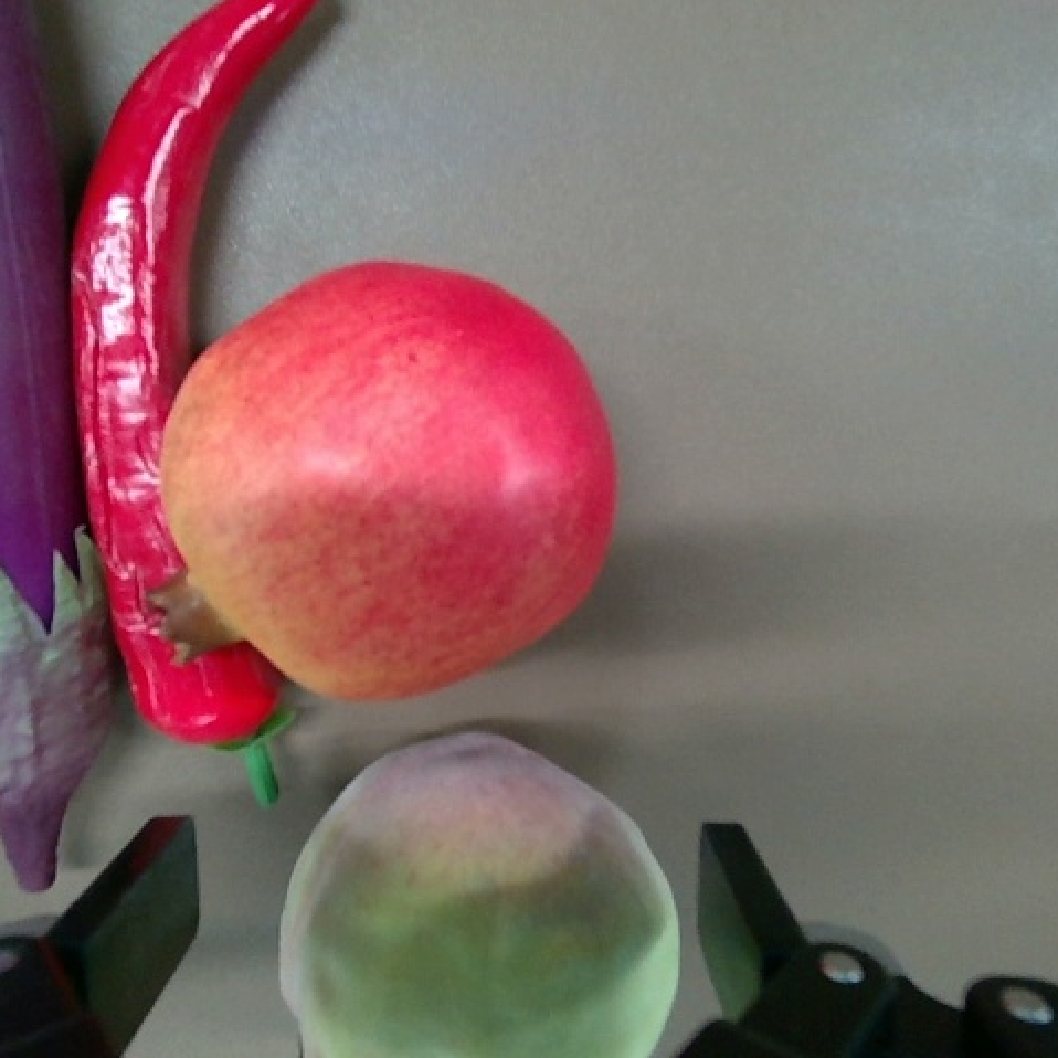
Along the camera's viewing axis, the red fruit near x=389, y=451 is 0.125 m out.
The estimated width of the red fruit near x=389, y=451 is 0.073 m.
